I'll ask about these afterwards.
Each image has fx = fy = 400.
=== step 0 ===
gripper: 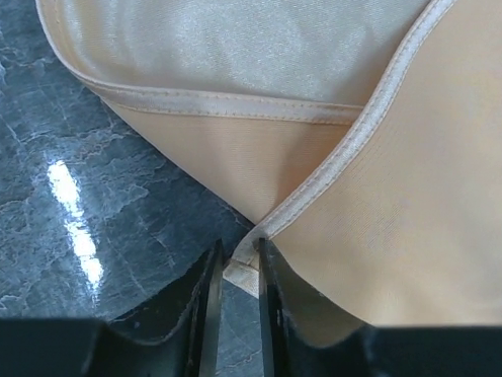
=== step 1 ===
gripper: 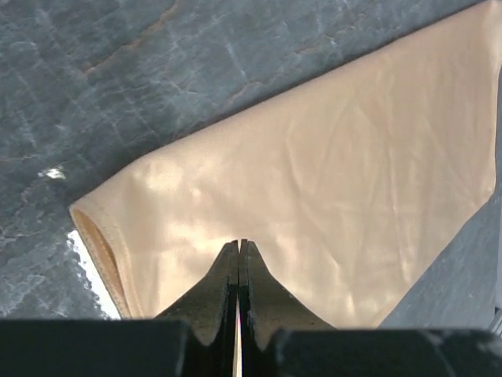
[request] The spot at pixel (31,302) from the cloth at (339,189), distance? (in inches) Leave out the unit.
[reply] 8.5
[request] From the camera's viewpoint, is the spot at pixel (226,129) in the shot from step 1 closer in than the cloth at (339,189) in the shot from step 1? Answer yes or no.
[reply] Yes
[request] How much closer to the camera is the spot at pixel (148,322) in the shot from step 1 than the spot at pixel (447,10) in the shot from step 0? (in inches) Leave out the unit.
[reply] 4.5
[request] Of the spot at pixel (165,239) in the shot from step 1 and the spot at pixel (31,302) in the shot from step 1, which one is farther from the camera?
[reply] spot at pixel (165,239) in the shot from step 1
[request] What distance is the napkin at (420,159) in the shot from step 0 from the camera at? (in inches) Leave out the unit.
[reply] 6.2
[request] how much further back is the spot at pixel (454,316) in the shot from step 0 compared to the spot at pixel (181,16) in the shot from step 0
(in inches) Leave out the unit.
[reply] 2.1
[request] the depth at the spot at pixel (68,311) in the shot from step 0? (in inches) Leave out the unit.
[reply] 5.7
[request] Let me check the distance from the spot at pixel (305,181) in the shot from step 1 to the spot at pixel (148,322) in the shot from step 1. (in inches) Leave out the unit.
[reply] 9.5
